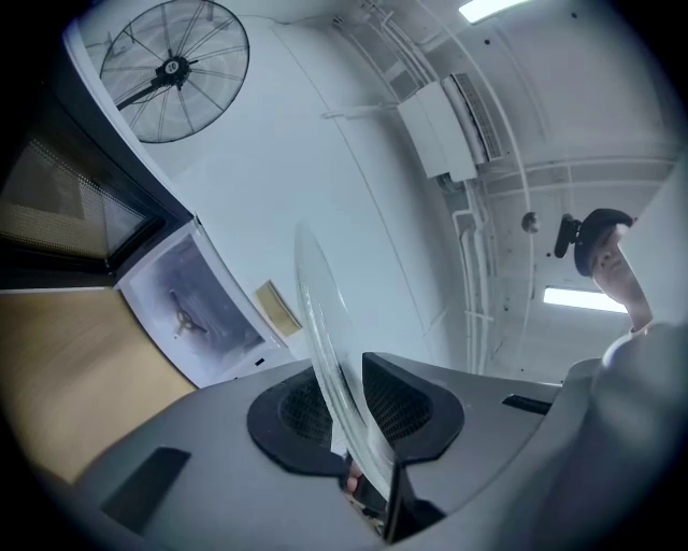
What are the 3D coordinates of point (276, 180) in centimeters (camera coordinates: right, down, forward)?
(-47.8, -63.9, 96.8)

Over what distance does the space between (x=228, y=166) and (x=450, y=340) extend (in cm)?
369.6

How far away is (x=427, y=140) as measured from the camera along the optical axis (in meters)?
1.27

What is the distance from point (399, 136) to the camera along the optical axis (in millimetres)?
1534

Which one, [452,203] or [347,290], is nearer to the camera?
[347,290]

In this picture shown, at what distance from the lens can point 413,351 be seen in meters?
1.93

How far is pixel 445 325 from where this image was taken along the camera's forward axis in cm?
233.0

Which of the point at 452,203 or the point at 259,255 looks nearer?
the point at 259,255

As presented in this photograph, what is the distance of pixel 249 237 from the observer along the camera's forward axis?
92.5cm

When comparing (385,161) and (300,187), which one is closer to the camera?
(300,187)

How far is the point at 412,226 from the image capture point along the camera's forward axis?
1.70 metres

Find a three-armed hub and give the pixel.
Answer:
(186, 321)

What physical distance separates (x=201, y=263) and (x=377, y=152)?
171.9 cm

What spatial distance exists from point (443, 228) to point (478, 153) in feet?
3.69

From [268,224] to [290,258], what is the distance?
27.3 cm

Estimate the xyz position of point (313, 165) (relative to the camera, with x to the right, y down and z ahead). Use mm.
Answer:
(-255, -827, 1087)

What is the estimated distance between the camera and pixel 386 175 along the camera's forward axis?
4.804ft

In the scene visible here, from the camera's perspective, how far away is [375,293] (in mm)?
1490
